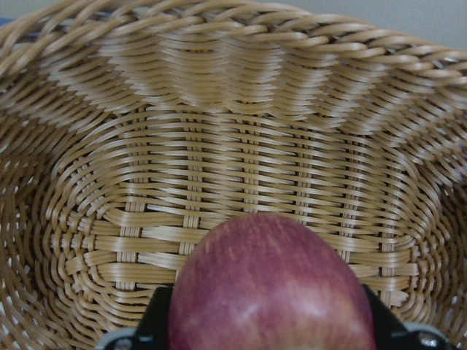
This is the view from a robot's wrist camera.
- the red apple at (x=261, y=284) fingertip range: 4.8 centimetres
